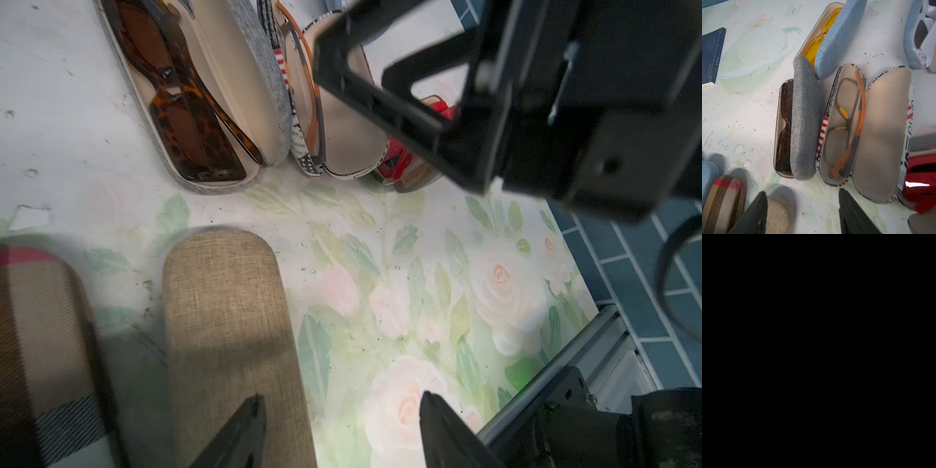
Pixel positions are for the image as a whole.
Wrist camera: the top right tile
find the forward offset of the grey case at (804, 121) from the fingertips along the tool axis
I'd say 7.4 cm.
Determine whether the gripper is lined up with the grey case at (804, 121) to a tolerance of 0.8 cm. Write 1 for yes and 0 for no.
0
